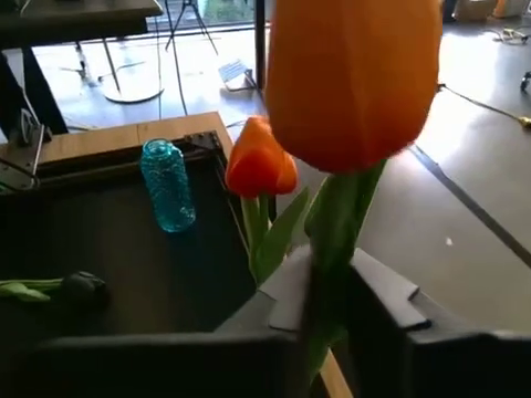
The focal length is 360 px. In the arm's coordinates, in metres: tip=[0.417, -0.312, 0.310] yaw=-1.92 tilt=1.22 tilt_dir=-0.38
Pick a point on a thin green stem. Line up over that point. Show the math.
Thin green stem: at (341, 227)
Spot straight below the gripper: (334, 260)
Error right in the image ≈ -0.002 m
Error up in the image ≈ -0.008 m, after correcting for the viewing angle (in raw pixels, the point is above the landing spot)
Image right, in the arm's axes = (cos(yaw), sin(yaw)) = (cos(-1.92), sin(-1.92)) = (-0.342, -0.940)
Image up, in the arm's axes = (-sin(yaw), cos(yaw)) = (0.940, -0.342)
Move = error right × image right + error up × image up = -0.002 × (-0.342, -0.940) + (-0.008) × (0.940, -0.342) = (-0.007, 0.005) m
New position = tip + move = (0.417, -0.312) + (-0.007, 0.005) = (0.410, -0.307) m
Distance to move = √((-0.007)² + 0.005²) = 0.009 m
Already lined up (within 0.02 m)? 0.009 < 0.02, so yes
